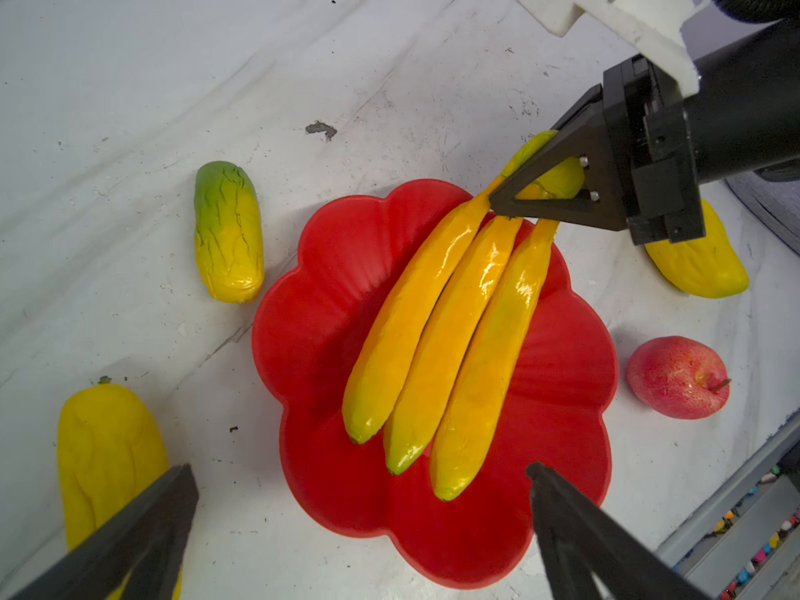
How far into the scene is the green-yellow fruit located at column 228, row 234, counting from the camera? Answer in a sentence.
Relative to the camera, the green-yellow fruit located at column 228, row 234 sits at a depth of 23.8cm.

how far do I still have to push forward to be even with the red apple located at column 677, row 376
Answer in a sentence.
To be level with the red apple located at column 677, row 376, the gripper must still advance 13.6cm.

With a tolerance of 5cm, is the gripper pointed at the green-yellow fruit located at column 228, row 234? Write 1 for yes and 0 for no.
0

The red apple located at column 677, row 376 sits on which side of the fingers, left or right? Answer in a sentence.
To center on the red apple located at column 677, row 376, the arm must translate right.

